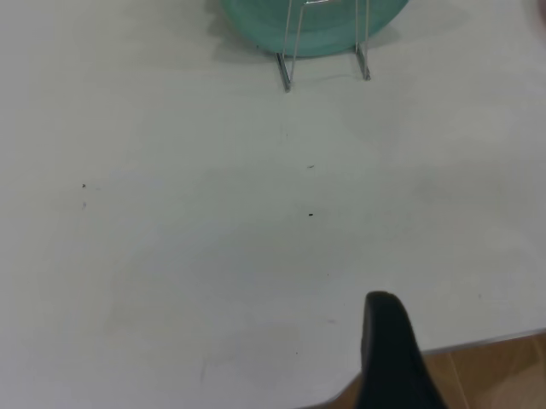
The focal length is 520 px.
Query: Of the spot at pixel (364, 124) and the spot at pixel (489, 284), which is a longer way from the camera?
Options: the spot at pixel (489, 284) | the spot at pixel (364, 124)
Result: the spot at pixel (364, 124)
Query: Let me know whether the spot at pixel (485, 163) is farther from the camera than 40 centimeters.
Options: Yes | No
Result: Yes
Query: How much is the distance from the spot at pixel (64, 20) to the spot at pixel (485, 163)?
Options: 22.2 centimeters | 5.1 centimeters | 46.7 centimeters | 10.6 centimeters
Result: 46.7 centimeters
Query: The spot at pixel (64, 20) — depth?
Options: 57.8 centimeters | 14.9 centimeters | 29.3 centimeters | 7.6 centimeters
Result: 57.8 centimeters
Query: Estimate the camera's range to the spot at pixel (292, 241).
Options: 177.1 centimeters | 90.5 centimeters | 23.6 centimeters | 46.2 centimeters
Result: 46.2 centimeters
